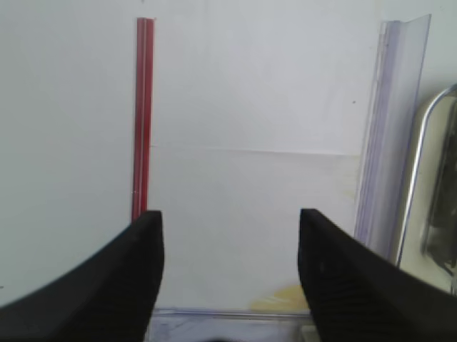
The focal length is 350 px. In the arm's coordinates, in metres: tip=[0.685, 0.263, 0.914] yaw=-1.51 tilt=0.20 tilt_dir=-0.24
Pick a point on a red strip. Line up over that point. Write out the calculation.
Red strip: pixel (145, 25)
Spot straight below the gripper: (218, 160)
Error right in the image ≈ -0.047 m
Error up in the image ≈ 0.091 m
Image right, in the arm's axes = (cos(yaw), sin(yaw)) = (cos(-1.51), sin(-1.51)) = (0.061, -0.998)
Image up, in the arm's axes = (-sin(yaw), cos(yaw)) = (0.998, 0.061)
Move = error right × image right + error up × image up = -0.047 × (0.061, -0.998) + 0.091 × (0.998, 0.061) = (0.088, 0.052) m
Goal = tip + move = (0.685, 0.263) + (0.088, 0.052) = (0.773, 0.315) m
Length of the move = √(0.088² + 0.052²) = 0.102 m
Lined up before moving (within 0.02 m)? 0.102 ≥ 0.02, so no
